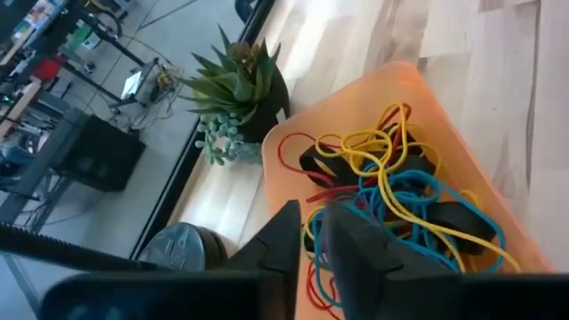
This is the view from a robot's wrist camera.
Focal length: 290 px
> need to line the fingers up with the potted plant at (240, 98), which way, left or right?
The answer is left.
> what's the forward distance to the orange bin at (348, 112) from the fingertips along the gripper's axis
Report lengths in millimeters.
Looks like 133 millimeters.
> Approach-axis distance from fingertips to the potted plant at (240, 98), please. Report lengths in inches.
Still 6.7 inches.
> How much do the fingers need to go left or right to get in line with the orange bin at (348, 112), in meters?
Estimate: 0.039 meters right.
